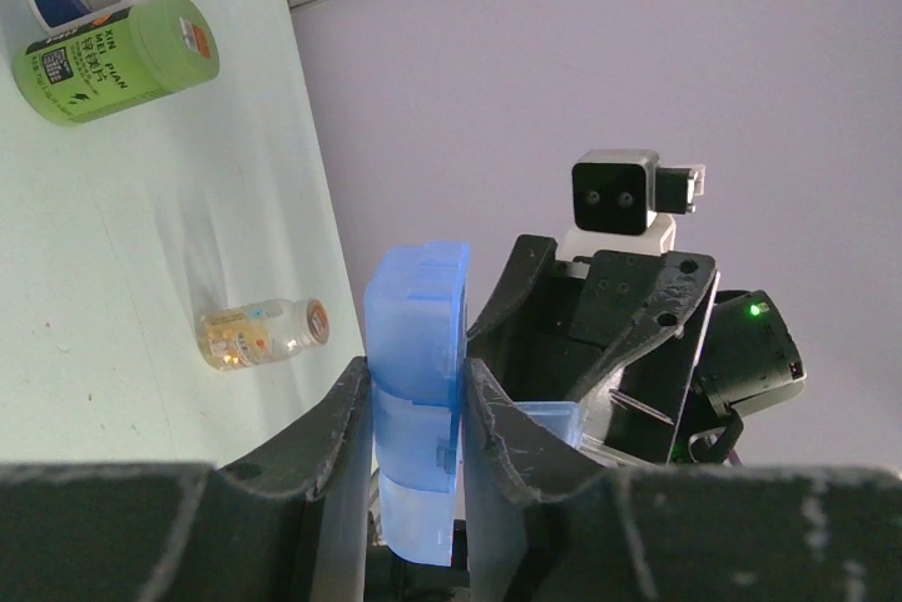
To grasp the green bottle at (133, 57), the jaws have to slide left.
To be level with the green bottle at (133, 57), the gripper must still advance 22 cm.
